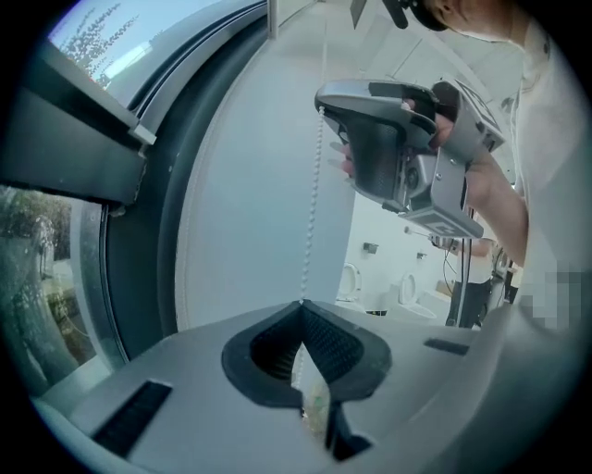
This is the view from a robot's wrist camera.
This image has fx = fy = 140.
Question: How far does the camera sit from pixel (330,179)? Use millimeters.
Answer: roughly 179 millimeters

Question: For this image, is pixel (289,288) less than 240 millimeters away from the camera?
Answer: yes

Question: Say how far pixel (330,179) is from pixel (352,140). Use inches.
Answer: roughly 2.6 inches

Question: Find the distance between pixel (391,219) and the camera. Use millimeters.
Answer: roughly 1822 millimeters

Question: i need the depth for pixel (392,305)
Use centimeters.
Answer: roughly 160.9 centimeters

